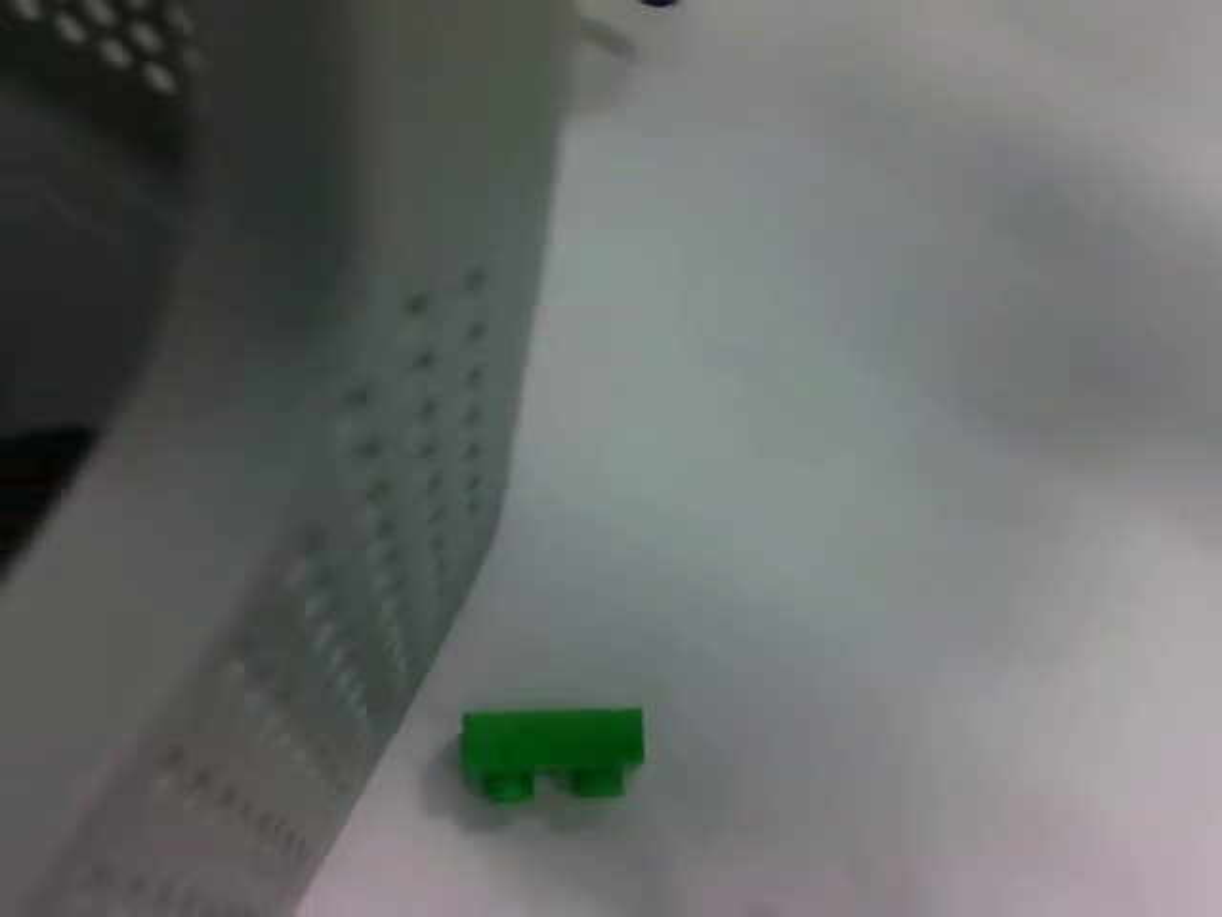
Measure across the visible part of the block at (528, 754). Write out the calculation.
True size: about 3.1 cm
Endpoints: (461, 756), (644, 753)
Apparent size = sqrt((644 - 461)^2 + (756 - 753)^2) = 183 px
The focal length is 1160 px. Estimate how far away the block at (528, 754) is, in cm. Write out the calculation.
Depth = focal length * true size / apparent size = 1160 * 3.1 / 183 = 19.7 cm
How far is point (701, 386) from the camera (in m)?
0.247
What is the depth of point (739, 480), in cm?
24.0
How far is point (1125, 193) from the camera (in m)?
0.279
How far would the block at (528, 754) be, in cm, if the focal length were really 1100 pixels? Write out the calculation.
Depth = focal length * true size / apparent size = 1100 * 3.1 / 183 = 18.6 cm
